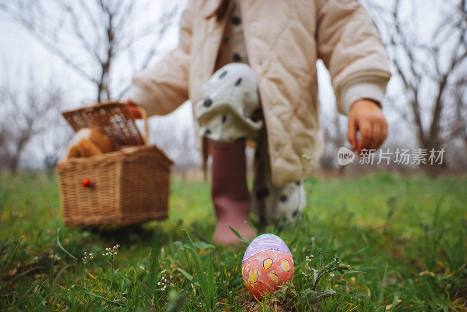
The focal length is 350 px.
I'm wondering how far the woven basket lid at [107, 122] is from the pink rubber boot at [230, 191].
34.9 centimetres.
Estimate the distance from the camera to the pink rubber boot.
81.1 centimetres.
Depth to the wicker basket, please.
79.4 centimetres.
